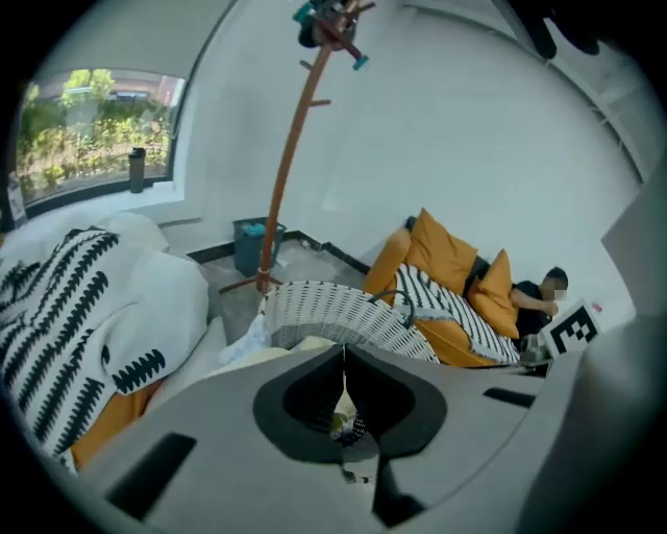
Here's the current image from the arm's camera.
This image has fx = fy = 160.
Depth to point 281,300, please. I need it in cm. Roughly is fine.

35 centimetres.

Is the blue bin at pixel 250,245 farther from the camera than point 204,291? (Y/N)

Y.

Would you say point 219,217 or the coat stand at pixel 282,173 is farther from the camera?

Point 219,217.

Please report the distance between the lens and point 293,200. I need it in cm. Roughly is fine.

113 centimetres.

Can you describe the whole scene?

A fisheye view shows a room with white walls, a window looking out on greenery, and a tall wooden coat stand in the corner. A woven basket sits in front of the gripper, with a heap of patterned fabric on the left and an orange seat with cushions on the right. A person in dark clothing is at the far right, near a black-and-white marker board.

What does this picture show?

A gripper's wide-angle camera looks over a woven basket in a bright room with a coat stand, a window and orange cushions.

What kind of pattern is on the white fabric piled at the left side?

Black, jagged leaf-like stripes

